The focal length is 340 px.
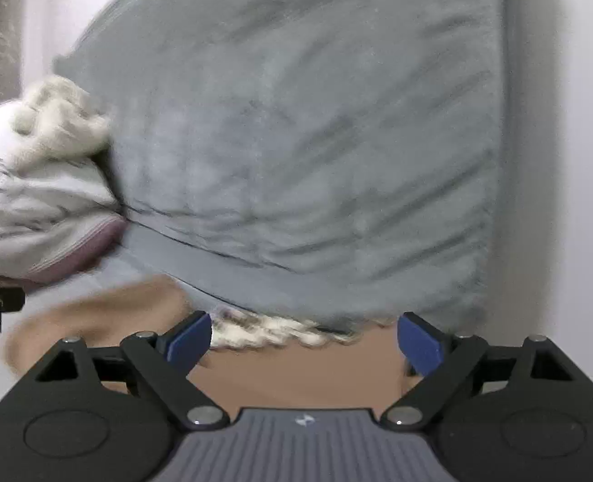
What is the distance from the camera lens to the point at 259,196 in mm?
391

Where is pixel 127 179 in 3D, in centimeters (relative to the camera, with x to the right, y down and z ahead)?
(-34.1, -12.3, 61.2)

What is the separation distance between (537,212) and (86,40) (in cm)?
127.4

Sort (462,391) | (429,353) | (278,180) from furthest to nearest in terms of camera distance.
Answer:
(278,180) → (429,353) → (462,391)

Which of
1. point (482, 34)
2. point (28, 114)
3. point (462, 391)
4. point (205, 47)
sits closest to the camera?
point (462, 391)

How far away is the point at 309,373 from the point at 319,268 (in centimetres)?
11.5

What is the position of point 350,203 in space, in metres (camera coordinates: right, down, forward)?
(0.053, -0.037, 0.329)

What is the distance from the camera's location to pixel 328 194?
1.114 feet

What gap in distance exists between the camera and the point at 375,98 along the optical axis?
30.5cm

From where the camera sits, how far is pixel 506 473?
0.036 m

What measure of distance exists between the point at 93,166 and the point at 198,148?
38.3 centimetres

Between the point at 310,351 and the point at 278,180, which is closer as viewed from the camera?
the point at 310,351

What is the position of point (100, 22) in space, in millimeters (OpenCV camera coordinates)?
(-613, -668, 749)

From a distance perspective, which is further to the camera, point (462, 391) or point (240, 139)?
point (240, 139)

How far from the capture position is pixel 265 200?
38.5 cm

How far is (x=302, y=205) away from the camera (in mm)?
355

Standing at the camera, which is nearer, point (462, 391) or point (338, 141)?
point (462, 391)

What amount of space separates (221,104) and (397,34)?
9.64 inches

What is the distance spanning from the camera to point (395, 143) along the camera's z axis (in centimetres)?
30.0

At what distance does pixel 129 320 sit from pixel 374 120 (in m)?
0.336

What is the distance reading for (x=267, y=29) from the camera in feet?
1.227

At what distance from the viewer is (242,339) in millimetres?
331

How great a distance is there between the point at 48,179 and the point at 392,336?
0.683 meters
